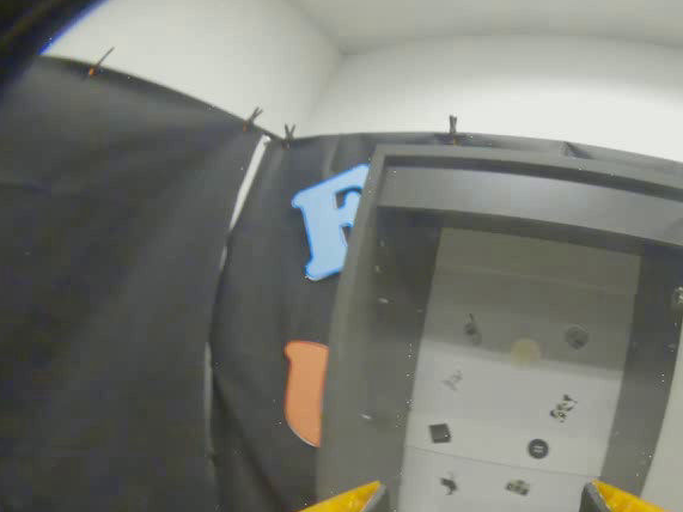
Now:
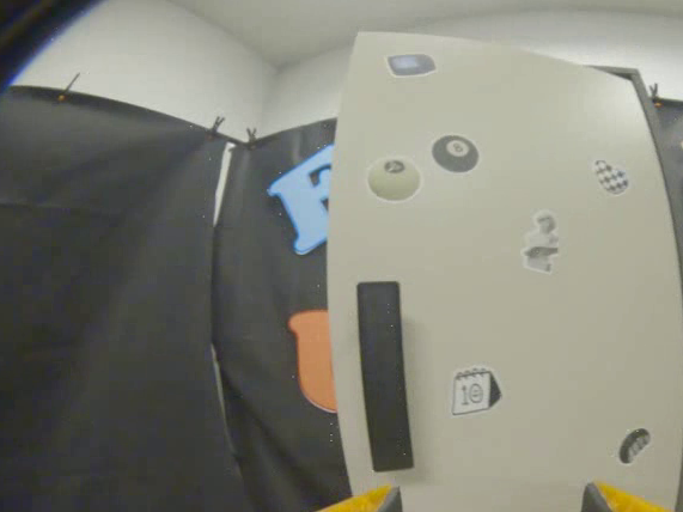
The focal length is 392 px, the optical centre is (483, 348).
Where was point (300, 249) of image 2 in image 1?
[311, 274]
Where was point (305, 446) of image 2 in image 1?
[281, 471]
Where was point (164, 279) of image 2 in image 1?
[168, 279]
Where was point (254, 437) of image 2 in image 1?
[233, 449]
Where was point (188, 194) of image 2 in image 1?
[210, 190]
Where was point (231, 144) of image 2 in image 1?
[267, 137]
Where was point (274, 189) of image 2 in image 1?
[298, 201]
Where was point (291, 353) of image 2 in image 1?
[282, 379]
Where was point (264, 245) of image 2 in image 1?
[278, 259]
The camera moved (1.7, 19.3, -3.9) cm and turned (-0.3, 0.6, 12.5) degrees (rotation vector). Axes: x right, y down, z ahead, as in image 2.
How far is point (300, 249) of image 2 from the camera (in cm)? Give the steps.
Same point in image 1: (311, 274)
Lens distortion: too large to triangulate
Depth by eye ≈ 99.8 cm
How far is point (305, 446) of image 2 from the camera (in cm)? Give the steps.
Same point in image 1: (281, 471)
Lens distortion: too large to triangulate
Depth by eye ≈ 100.0 cm
